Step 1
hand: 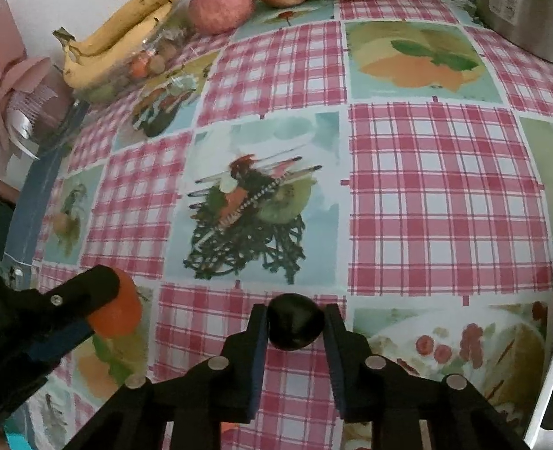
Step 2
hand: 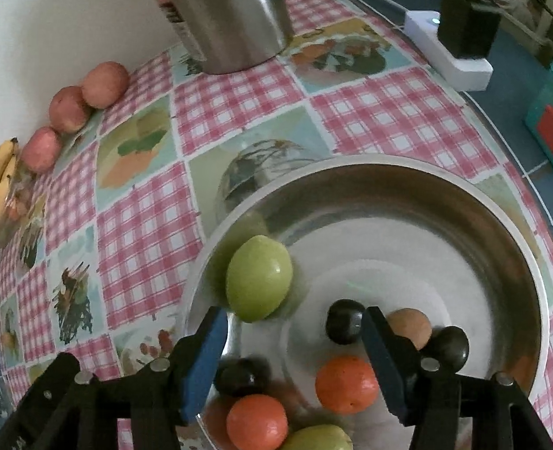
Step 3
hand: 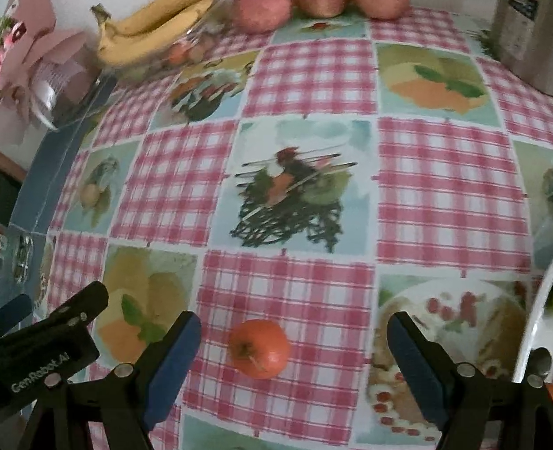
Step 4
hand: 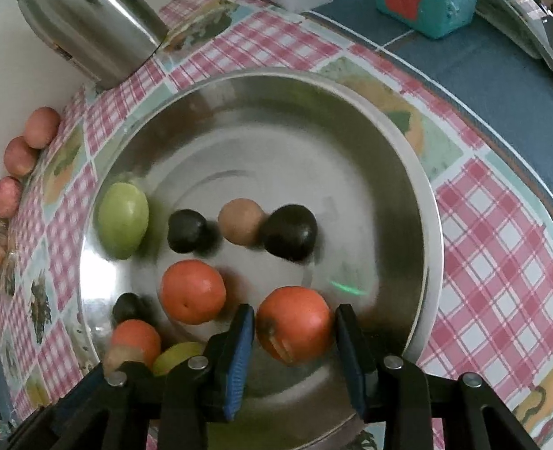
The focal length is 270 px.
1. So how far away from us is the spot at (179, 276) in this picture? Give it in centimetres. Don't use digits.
thirteen centimetres
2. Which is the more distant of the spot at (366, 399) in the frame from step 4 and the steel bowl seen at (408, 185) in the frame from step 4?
the steel bowl seen at (408, 185) in the frame from step 4
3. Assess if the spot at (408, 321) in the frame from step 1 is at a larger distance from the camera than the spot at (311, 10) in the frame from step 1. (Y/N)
N
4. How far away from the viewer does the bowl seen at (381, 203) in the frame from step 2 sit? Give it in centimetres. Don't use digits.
seventeen centimetres
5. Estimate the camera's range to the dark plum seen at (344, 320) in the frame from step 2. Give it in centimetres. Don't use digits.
fourteen centimetres
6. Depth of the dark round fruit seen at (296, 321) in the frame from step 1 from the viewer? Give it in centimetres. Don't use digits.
eleven centimetres
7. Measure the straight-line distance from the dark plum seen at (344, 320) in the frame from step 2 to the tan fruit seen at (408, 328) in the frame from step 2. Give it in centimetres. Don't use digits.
four centimetres
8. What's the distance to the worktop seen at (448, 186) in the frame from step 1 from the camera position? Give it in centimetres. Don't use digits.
thirteen centimetres
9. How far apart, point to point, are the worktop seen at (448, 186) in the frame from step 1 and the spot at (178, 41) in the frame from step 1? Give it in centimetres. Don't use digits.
thirty-five centimetres
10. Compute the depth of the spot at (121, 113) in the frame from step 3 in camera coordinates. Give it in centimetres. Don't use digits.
thirty-two centimetres
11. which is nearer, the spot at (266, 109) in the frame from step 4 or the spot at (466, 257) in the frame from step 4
the spot at (466, 257) in the frame from step 4
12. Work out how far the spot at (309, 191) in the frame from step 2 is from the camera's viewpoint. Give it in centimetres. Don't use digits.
seventeen centimetres
